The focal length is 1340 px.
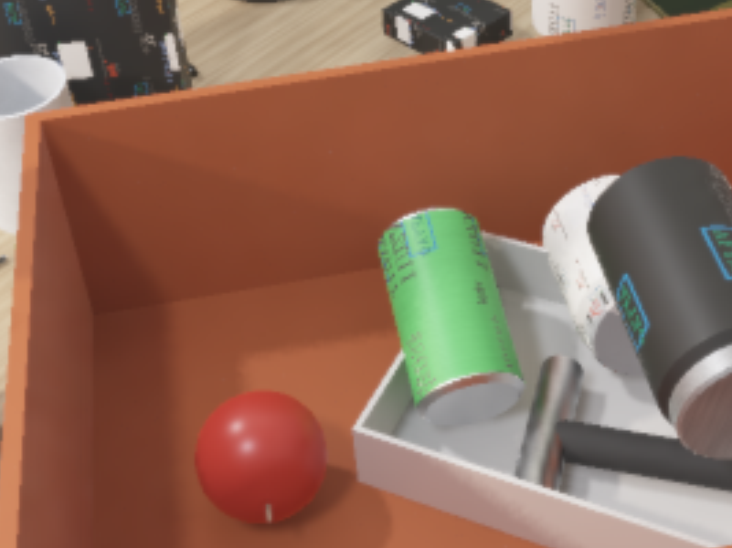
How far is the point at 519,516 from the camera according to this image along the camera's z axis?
2.512ft

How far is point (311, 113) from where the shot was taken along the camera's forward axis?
33.58 inches

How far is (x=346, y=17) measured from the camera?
1202 millimetres

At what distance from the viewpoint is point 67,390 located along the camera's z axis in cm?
78.3

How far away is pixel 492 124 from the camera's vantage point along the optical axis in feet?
2.894

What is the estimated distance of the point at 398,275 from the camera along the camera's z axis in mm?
830

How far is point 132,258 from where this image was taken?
2.984 ft

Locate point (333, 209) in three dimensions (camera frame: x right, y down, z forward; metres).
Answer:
(-0.022, -0.044, 0.909)

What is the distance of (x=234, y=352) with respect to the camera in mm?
902

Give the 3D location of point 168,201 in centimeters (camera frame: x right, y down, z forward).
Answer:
(-12.9, -4.8, 88.2)

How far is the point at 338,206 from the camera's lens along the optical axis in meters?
0.908
